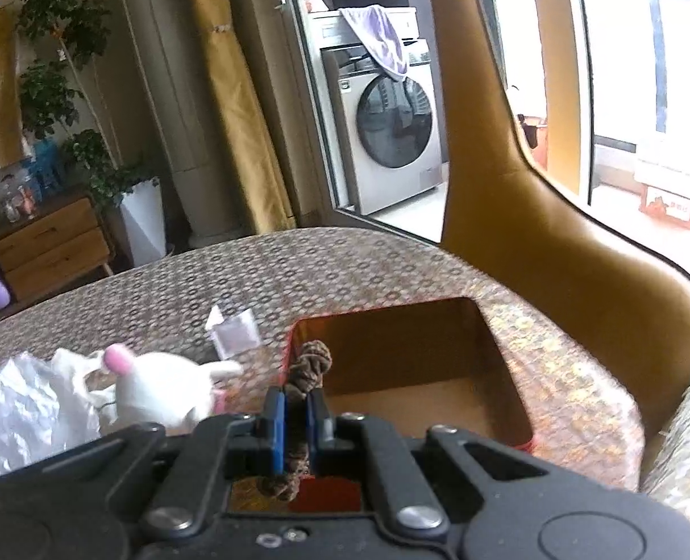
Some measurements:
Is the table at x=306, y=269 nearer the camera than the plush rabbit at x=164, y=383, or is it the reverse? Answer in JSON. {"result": "plush rabbit"}
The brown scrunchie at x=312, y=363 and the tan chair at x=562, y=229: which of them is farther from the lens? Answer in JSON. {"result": "tan chair"}
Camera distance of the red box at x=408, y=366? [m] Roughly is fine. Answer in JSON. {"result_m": 0.39}
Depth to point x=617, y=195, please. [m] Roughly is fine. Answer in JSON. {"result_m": 1.82}
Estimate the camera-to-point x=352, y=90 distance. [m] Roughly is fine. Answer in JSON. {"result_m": 1.65}
